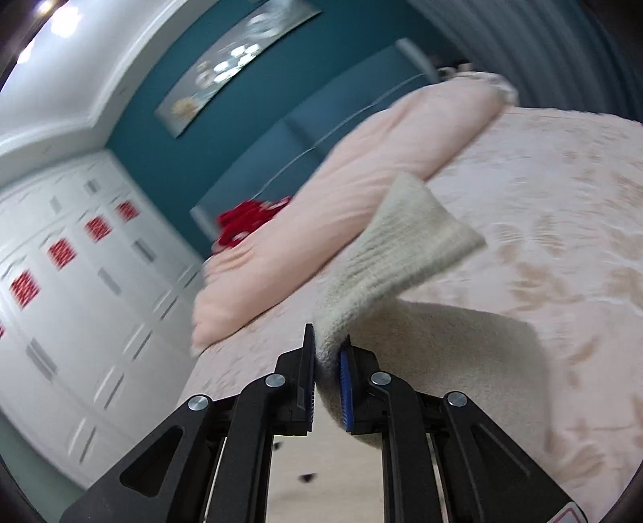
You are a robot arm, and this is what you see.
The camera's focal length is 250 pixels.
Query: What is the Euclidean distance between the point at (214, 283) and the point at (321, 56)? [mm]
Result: I'd say 1563 mm.
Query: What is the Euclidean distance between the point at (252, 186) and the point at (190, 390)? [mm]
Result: I'd say 1296 mm.
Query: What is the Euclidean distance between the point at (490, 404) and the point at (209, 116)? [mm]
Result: I'd say 2072 mm.
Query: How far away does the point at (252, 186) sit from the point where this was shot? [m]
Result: 1.573 m or so.
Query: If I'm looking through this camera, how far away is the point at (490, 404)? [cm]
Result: Somewhere near 17.2 cm.
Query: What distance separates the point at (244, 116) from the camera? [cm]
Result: Maybe 145.1 cm.
